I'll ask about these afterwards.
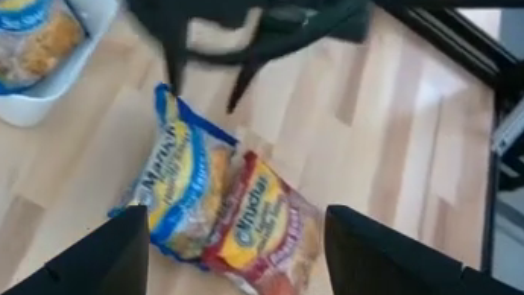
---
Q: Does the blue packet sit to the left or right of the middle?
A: Left
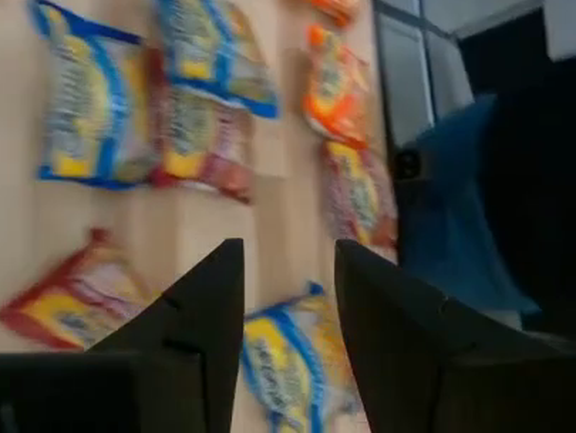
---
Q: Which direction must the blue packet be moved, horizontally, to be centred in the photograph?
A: Right
